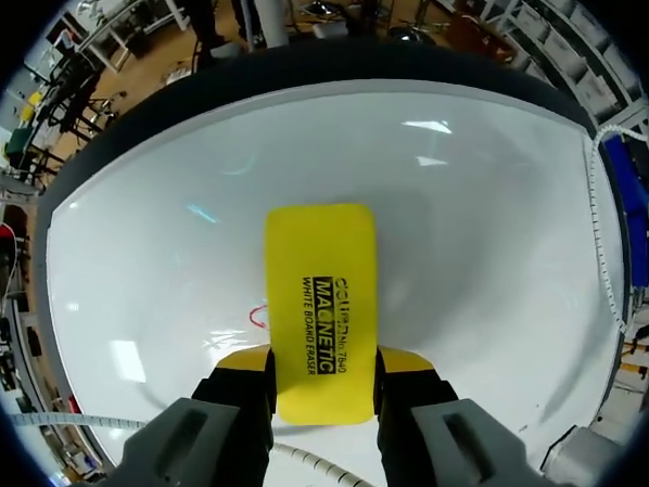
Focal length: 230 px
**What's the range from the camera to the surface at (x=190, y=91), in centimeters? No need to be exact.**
15cm.

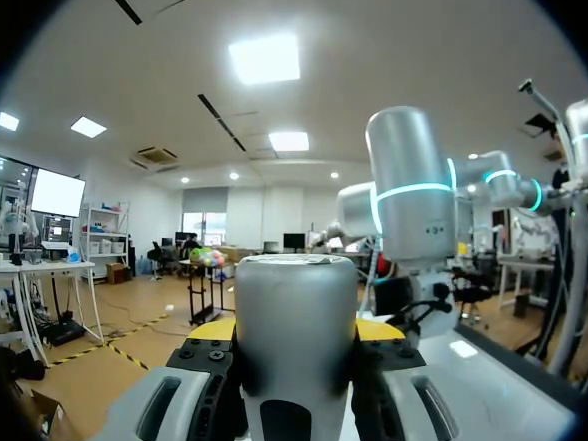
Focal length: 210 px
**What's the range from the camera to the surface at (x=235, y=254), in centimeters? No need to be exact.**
272cm.

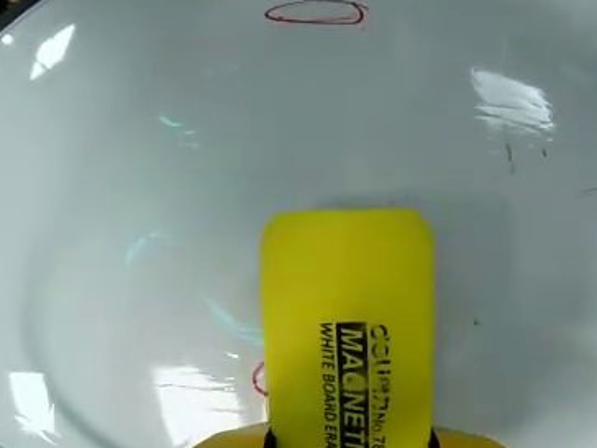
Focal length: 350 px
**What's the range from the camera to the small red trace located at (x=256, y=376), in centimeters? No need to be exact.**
12cm.

